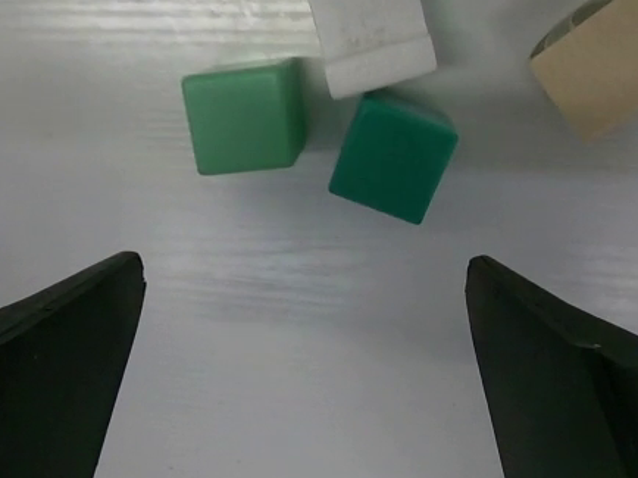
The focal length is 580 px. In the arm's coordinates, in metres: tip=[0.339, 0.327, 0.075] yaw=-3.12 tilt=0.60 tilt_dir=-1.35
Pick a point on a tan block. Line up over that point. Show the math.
Tan block: at (637, 38)
Going straight down, the gripper lands at: (330, 207)
Error right in the image ≈ 0.086 m
Error up in the image ≈ 0.058 m
Image right, in the arm's axes = (cos(yaw), sin(yaw)) = (cos(-3.12), sin(-3.12)) = (-1.000, -0.022)
Image up, in the arm's axes = (-sin(yaw), cos(yaw)) = (0.022, -1.000)
Move = error right × image right + error up × image up = 0.086 × (-1.000, -0.022) + 0.058 × (0.022, -1.000) = (-0.085, -0.060) m
Goal = tip + move = (0.339, 0.327) + (-0.085, -0.060) = (0.254, 0.267) m
Length of the move = √((-0.085)² + (-0.060)²) = 0.104 m
Lined up before the move (within 0.02 m)? 0.104 ≥ 0.02, so no
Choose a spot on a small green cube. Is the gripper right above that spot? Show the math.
Small green cube: at (247, 111)
Going straight down, the gripper lands at: (330, 207)
Error right in the image ≈ -0.019 m
Error up in the image ≈ 0.037 m
Image right, in the arm's axes = (cos(yaw), sin(yaw)) = (cos(-3.12), sin(-3.12)) = (-1.000, -0.022)
Image up, in the arm's axes = (-sin(yaw), cos(yaw)) = (0.022, -1.000)
Move = error right × image right + error up × image up = -0.019 × (-1.000, -0.022) + 0.037 × (0.022, -1.000) = (0.020, -0.037) m
Goal = tip + move = (0.339, 0.327) + (0.020, -0.037) = (0.359, 0.290) m
Length of the move = √(0.020² + (-0.037)²) = 0.042 m
Lined up (within 0.02 m)? 0.042 ≥ 0.02, so no
